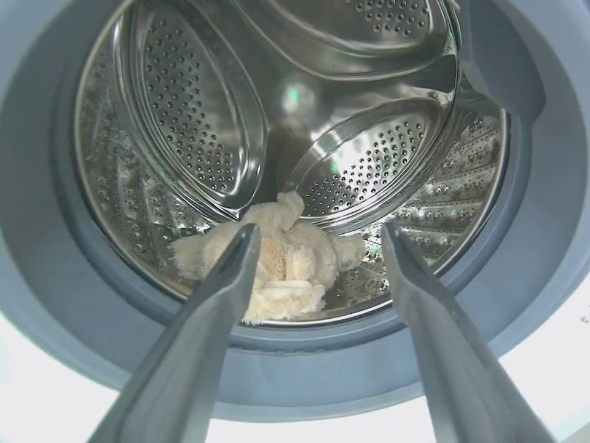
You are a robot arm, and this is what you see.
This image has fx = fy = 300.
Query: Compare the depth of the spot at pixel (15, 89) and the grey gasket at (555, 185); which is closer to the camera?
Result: the spot at pixel (15, 89)
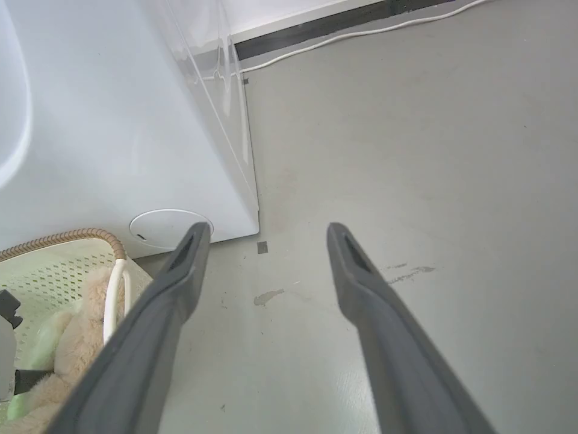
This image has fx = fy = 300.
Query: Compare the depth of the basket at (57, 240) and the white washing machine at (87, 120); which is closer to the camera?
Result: the white washing machine
